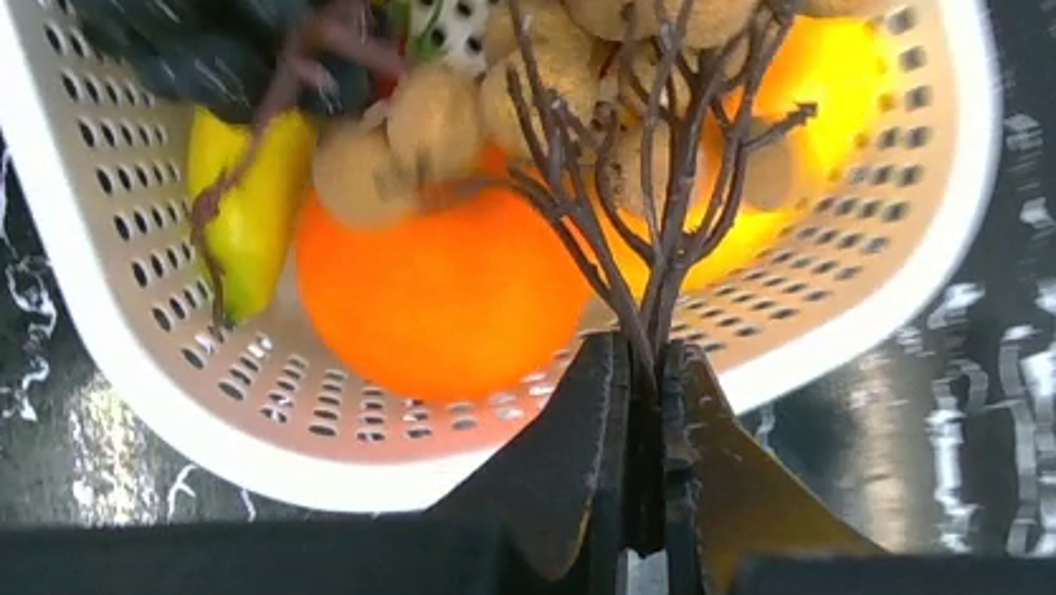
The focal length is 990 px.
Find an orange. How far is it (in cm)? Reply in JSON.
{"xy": [454, 302], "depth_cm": 24.5}
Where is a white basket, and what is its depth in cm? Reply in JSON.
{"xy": [259, 406], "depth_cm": 23.8}
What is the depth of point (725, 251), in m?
0.285
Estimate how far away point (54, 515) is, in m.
0.286
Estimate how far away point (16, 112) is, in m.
0.209
